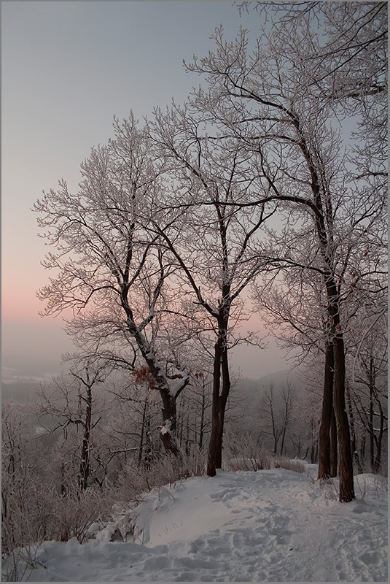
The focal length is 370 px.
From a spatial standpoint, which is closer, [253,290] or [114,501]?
[114,501]

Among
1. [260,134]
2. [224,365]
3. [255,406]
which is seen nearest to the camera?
[260,134]

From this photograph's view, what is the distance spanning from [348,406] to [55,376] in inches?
591

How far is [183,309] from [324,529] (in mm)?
6339

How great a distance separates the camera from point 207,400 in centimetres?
2284

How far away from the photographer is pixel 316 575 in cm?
324

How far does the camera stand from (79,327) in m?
10.4

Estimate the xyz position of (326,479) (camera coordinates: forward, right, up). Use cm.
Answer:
(607, 215, -307)

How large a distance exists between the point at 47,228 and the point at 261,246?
20.8 ft

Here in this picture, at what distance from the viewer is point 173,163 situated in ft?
25.2

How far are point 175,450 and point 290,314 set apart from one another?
453 centimetres

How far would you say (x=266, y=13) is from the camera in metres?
3.58

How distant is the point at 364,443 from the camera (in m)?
24.7

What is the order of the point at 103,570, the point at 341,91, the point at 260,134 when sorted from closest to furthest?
the point at 103,570 → the point at 341,91 → the point at 260,134

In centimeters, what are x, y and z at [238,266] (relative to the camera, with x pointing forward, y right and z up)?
(567, 67, 40)

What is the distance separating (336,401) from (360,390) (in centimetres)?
1513

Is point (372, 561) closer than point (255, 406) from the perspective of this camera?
Yes

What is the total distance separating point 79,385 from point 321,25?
18.2m

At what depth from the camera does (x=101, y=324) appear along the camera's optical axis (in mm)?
10523

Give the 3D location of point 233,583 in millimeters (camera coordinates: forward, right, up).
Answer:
(3047, 318, -2396)

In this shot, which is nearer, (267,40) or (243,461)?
(267,40)

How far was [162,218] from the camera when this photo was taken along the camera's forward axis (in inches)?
234

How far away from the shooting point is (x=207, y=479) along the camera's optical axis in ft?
24.2
